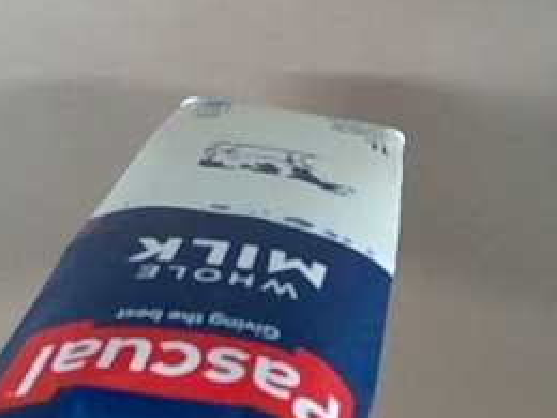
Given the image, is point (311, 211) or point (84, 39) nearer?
point (311, 211)

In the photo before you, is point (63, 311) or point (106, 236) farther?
point (106, 236)

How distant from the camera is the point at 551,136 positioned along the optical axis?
1.279 feet

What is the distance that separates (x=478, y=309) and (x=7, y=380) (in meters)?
0.33

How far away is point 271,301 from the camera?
135mm

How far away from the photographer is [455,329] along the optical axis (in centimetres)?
42.1

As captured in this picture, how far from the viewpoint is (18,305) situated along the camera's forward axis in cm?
41.4

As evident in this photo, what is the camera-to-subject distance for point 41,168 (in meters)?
0.39

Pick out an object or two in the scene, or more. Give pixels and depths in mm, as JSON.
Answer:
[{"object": "milk", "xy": [213, 339], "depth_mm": 124}]

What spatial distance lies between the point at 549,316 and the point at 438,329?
0.06 meters

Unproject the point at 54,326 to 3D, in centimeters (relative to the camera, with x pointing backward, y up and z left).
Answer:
(-12.8, -1.8, 3.5)

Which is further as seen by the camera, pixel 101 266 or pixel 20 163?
pixel 20 163

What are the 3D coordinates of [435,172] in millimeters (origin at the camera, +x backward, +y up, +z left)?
(-395, 17, -74)

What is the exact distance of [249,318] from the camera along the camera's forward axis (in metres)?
0.13

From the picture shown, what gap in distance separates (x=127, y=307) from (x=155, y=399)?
22mm

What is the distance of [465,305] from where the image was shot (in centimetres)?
41.6

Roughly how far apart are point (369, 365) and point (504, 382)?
1.032 ft

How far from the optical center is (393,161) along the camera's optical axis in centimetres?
20.8
